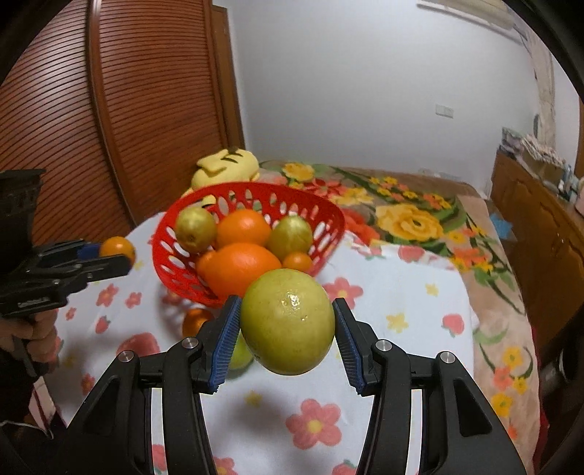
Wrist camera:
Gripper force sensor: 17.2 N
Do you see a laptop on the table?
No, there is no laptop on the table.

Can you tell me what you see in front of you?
I see a room with a table covered in floral cloth, a red container of round fruit on it, and black grippers near some orange fruit.

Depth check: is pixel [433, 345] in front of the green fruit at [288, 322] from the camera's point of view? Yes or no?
No

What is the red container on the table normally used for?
Holding fruit or other items

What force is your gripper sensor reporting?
17.2 N

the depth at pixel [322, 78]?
61.1 in

